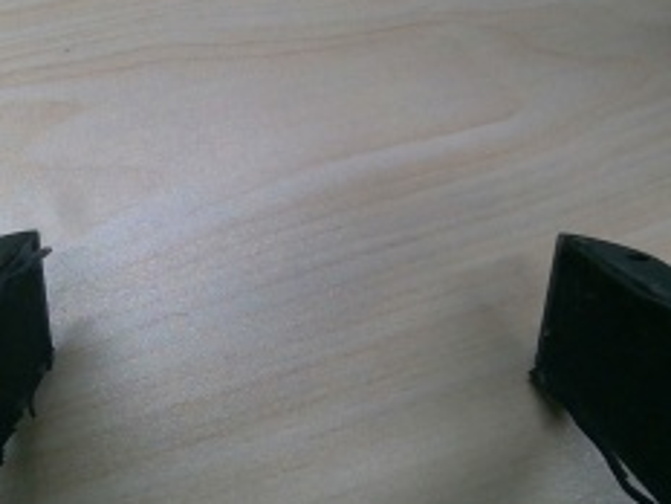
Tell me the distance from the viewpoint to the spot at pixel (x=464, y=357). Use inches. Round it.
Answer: 4 in, roughly.
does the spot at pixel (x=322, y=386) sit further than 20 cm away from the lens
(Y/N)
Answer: N
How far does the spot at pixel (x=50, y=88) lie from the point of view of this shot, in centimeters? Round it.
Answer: Close to 12 cm.
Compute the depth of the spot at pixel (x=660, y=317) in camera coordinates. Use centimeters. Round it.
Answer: Depth: 8 cm.
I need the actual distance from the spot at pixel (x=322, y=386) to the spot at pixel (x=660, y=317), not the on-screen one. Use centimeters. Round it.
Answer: Estimated: 5 cm.
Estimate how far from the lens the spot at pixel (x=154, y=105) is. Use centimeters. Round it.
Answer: Estimated at 12 cm.
